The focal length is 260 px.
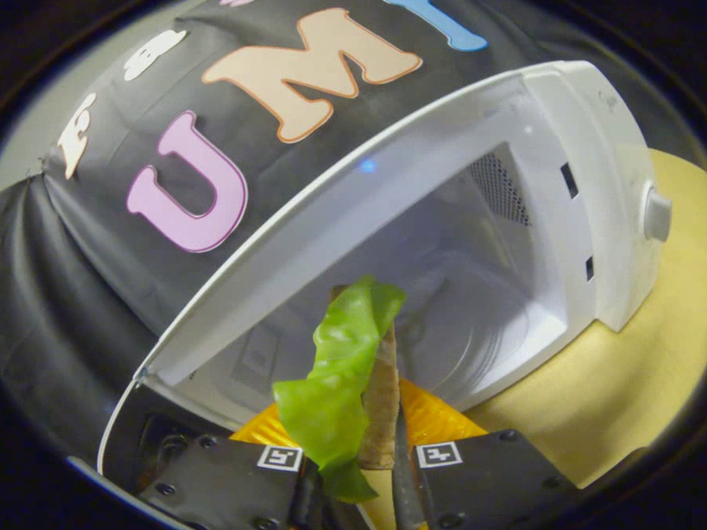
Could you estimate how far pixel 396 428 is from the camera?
0.082 meters

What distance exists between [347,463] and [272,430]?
3.4 centimetres

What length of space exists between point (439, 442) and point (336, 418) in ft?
0.135

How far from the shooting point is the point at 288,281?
0.345 feet

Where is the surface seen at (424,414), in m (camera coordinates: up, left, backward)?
(-0.072, -0.030, -0.088)

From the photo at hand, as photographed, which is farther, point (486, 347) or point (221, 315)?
point (486, 347)

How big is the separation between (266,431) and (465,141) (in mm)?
154

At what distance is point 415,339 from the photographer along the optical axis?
0.244 metres

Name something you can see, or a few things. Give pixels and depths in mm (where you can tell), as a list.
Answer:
- green lettuce leaf [336, 363]: 89 mm
- control knob [657, 215]

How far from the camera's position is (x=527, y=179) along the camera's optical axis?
0.102m

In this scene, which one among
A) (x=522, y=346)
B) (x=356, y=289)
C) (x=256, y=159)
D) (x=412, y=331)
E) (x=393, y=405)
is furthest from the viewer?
(x=256, y=159)

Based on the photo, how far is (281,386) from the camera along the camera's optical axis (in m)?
0.074

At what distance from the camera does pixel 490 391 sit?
0.169 m

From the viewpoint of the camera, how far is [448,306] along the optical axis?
0.829 ft

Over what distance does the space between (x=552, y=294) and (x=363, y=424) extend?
0.176 meters

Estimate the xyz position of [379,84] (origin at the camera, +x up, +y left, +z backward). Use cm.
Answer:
(38.9, -4.8, -36.0)

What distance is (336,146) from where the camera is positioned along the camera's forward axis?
416 millimetres

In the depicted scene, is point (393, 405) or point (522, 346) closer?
point (393, 405)
